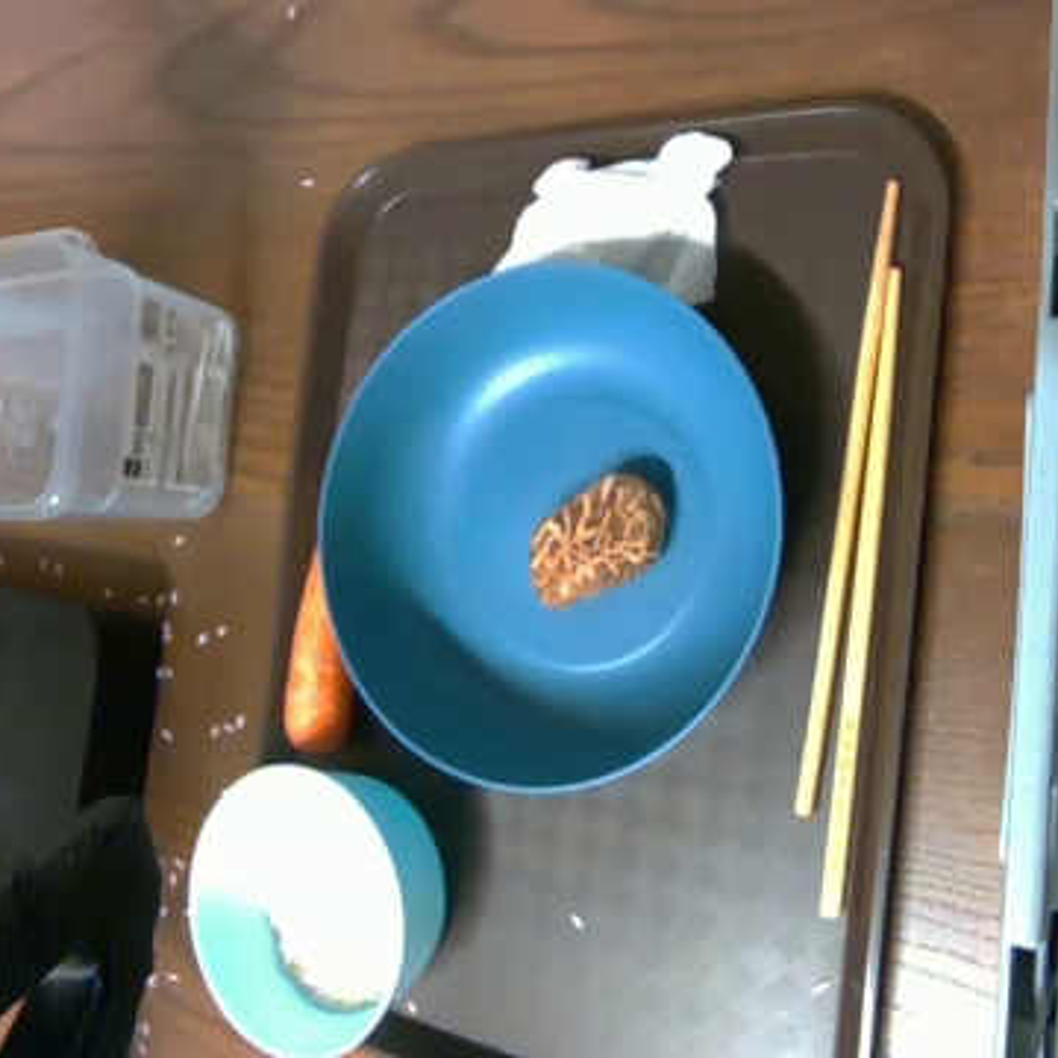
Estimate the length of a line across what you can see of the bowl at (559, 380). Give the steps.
Real span: about 20.1 cm
Edge pixels: (551, 265), (551, 789)
Span in the image = 789 - 265 = 524 px
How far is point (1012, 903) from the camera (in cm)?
23.5
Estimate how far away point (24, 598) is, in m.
0.56
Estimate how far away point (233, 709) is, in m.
0.49
